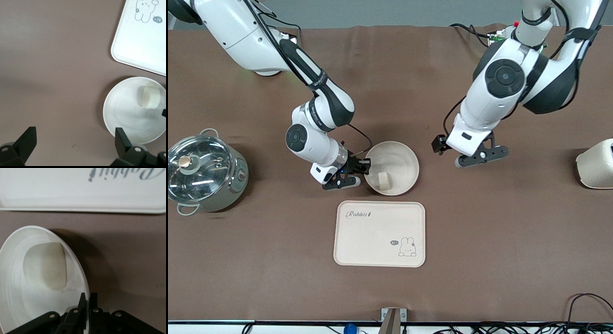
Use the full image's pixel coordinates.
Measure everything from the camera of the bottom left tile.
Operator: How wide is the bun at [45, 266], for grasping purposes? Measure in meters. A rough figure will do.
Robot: 0.06 m wide.
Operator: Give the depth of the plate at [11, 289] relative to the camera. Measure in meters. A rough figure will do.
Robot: Its depth is about 0.22 m.
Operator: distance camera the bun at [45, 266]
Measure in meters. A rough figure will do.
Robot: It's roughly 0.17 m from the lens.
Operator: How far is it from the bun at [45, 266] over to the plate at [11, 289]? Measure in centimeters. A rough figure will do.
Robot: The distance is about 10 cm.
